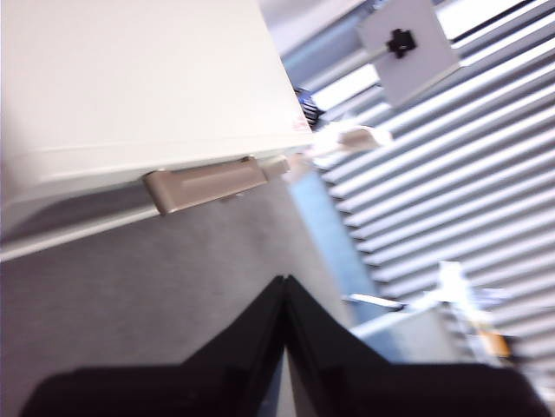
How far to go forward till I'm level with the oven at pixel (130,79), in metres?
Approximately 0.138 metres
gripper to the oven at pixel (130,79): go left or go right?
Left
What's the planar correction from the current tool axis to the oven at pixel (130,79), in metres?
Left 0.090 metres / up 0.061 metres
